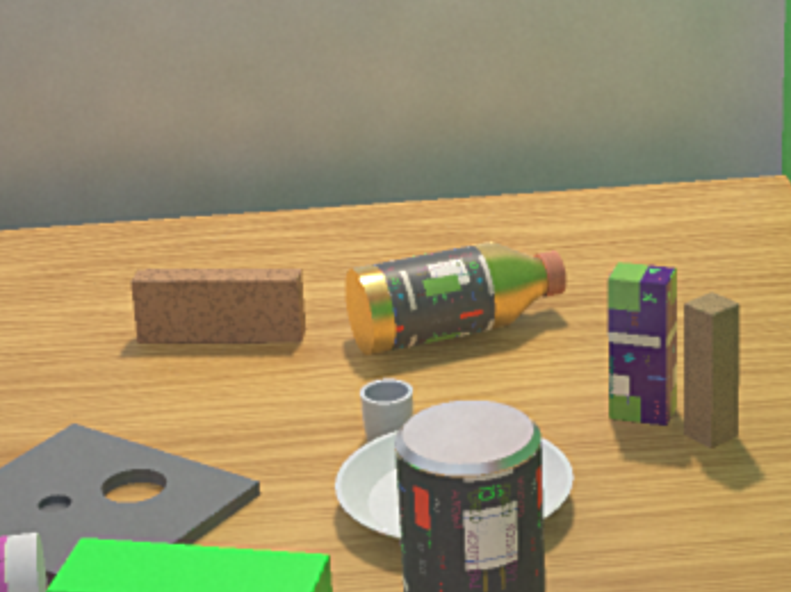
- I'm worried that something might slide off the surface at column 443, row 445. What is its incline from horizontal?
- Around 0 degrees
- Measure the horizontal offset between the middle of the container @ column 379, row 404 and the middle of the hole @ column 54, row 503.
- Around 206mm
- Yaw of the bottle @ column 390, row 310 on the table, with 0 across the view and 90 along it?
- Around 20 degrees
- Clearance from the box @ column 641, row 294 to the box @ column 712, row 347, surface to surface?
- Around 15mm
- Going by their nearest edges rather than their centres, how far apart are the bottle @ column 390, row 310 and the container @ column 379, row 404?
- Around 75mm
